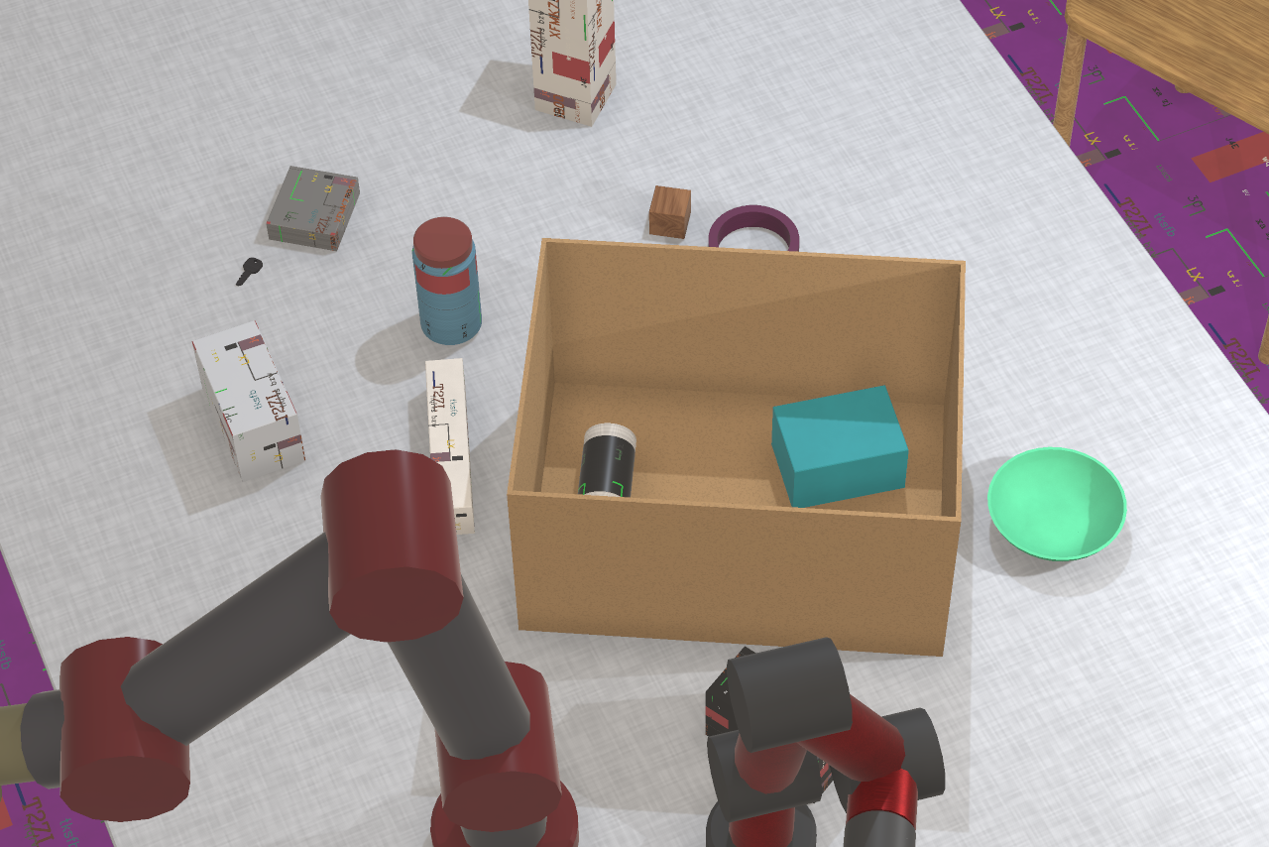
Query: The cube at <669, 211> is how far from the camera? No need to be exact.
Result: About 2.9 meters.
Query: Please tell me the depth of pixel <288, 236> as seen from the camera. No need to be exact.
Result: Looks like 2.9 meters.
Query: I'm wondering how far the cube at <669, 211> is from the box at <313, 208>. No need to be exact.
Result: The distance is about 0.4 meters.
Query: is pixel <307, 531> further away than 7 meters from cam
Result: no
Query: please estimate depth for the box at <313, 208>
No need to be exact.
Result: Estimated at 2.9 meters.
Query: Pixel <449, 260> is how far from the camera? No need to be exact.
Result: The depth is 2.8 meters.
